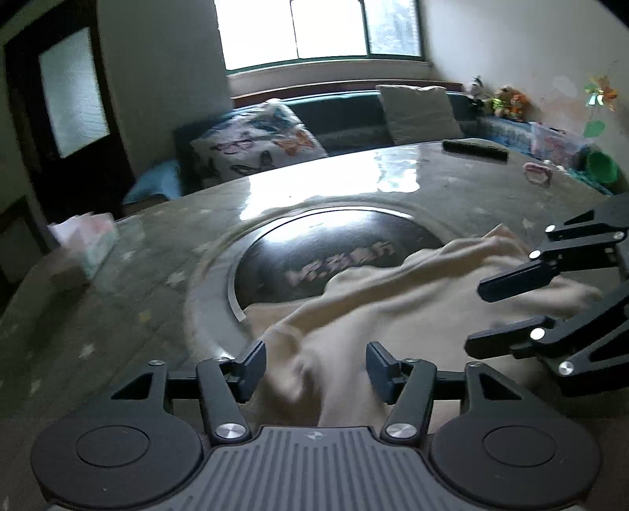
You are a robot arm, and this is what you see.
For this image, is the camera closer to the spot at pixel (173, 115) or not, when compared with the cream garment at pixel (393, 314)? No
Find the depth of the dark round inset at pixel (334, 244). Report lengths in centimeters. 32.2 centimeters
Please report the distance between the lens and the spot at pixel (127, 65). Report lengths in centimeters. 118.5 centimeters
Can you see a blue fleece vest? No
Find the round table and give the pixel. (157, 275)
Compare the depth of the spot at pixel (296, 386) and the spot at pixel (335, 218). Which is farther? The spot at pixel (335, 218)
